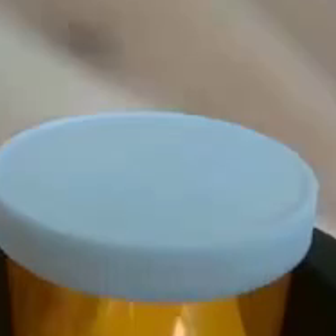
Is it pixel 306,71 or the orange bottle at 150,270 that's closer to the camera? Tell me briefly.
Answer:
Closer: the orange bottle at 150,270
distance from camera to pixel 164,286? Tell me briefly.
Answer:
Estimated at 7 cm.
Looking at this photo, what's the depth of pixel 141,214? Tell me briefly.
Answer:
Estimated at 7 cm.
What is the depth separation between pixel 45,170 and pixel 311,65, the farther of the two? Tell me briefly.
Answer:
Close to 13 cm.
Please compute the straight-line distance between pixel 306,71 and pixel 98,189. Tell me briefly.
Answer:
Just about 15 cm.
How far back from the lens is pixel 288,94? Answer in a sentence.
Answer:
It's 20 cm away.
